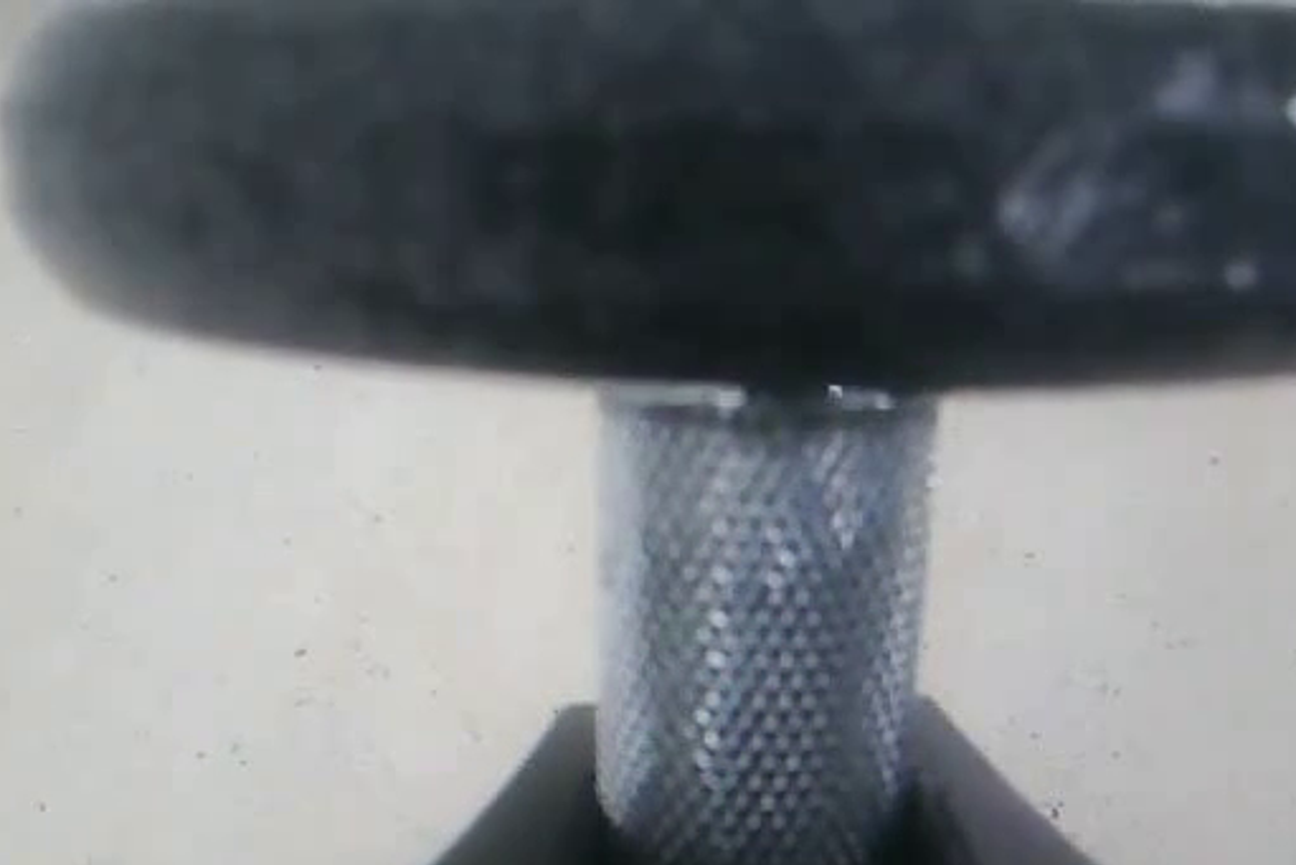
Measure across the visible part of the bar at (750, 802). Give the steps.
Physical span ≈ 2.4 cm
Edges: (598, 801), (893, 804)
Span in pixels = sqrt((893 - 598)^2 + (804 - 801)^2) = 295 px
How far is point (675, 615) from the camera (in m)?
0.09
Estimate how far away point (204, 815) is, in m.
0.24
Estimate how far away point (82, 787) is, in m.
0.25
